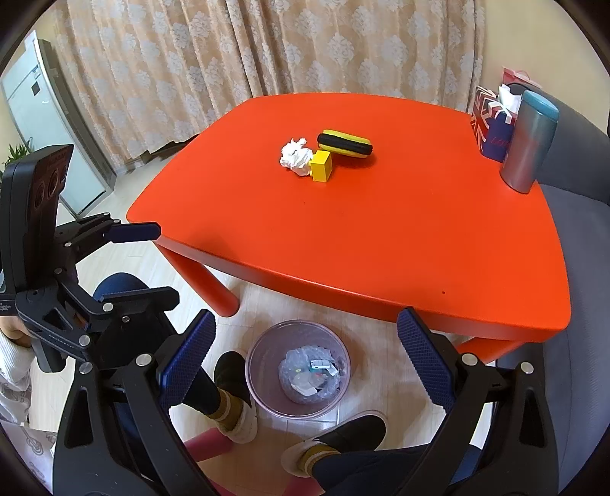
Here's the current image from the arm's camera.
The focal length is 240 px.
Say whether the spot at pixel [281, 259] is located less than 0.2 m from the camera that shot this. Yes or no? -> No.
How far away from the viewer does the spot at pixel [245, 393] sit, in meters? Digits only. -> 0.516
Please tell me whether the spot at pixel [233, 441] or the spot at pixel [184, 386] is farther from the camera. -> spot at pixel [233, 441]
